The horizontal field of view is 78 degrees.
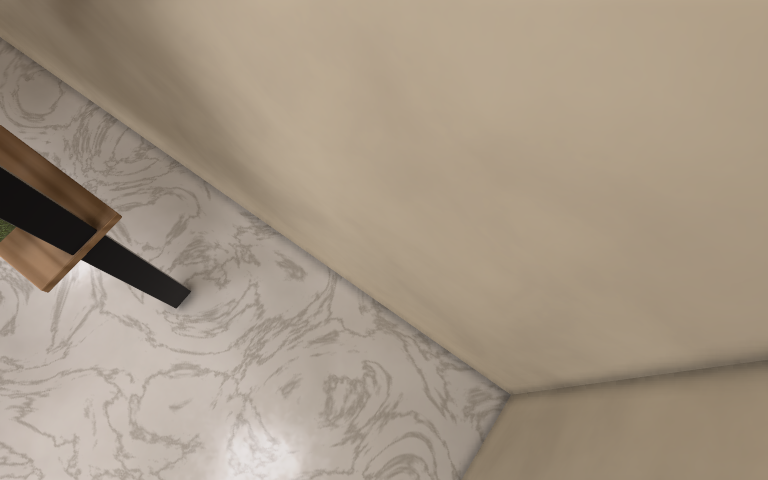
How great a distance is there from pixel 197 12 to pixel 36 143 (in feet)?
5.409

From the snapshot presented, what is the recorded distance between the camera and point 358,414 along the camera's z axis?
1.580 m

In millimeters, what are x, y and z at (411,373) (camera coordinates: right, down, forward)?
(94, 458, 1627)

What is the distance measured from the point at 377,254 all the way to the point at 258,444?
0.818 m

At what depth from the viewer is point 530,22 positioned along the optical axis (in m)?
0.375

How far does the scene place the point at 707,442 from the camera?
0.553 m

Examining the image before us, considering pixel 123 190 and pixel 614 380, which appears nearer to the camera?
pixel 614 380

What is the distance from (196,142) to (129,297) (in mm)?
674

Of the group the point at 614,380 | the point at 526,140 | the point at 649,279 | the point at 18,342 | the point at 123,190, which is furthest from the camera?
the point at 123,190

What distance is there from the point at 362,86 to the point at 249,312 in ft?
4.153

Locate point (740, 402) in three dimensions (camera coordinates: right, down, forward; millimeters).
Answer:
(409, 186, 543)

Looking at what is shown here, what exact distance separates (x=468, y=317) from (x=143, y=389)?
3.786 ft

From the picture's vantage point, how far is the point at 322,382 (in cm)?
161.4

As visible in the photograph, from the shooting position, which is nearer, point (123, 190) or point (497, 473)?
point (497, 473)

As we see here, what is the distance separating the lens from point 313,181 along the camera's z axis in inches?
40.92

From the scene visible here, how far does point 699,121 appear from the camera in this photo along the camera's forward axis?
35.5 cm

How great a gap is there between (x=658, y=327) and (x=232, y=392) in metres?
1.364

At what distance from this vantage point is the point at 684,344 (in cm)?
63.2

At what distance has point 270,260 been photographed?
1761mm

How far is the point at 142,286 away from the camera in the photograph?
4.706 ft

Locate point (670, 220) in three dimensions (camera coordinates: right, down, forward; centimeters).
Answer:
(27.7, -1.9, 45.8)

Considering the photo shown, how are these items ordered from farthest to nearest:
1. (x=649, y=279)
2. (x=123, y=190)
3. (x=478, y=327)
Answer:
(x=123, y=190) > (x=478, y=327) > (x=649, y=279)
